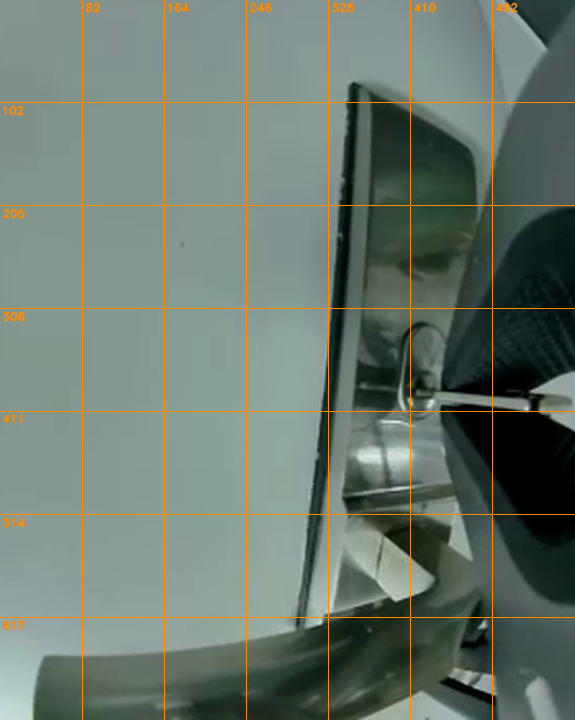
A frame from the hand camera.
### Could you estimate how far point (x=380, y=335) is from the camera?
16.9 cm

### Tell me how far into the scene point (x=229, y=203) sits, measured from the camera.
16.1 cm

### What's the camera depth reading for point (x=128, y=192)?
14.6 cm

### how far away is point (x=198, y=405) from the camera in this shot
15.7 cm

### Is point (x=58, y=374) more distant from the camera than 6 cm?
yes

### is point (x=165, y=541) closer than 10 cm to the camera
no

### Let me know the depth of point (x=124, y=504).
14.4 cm

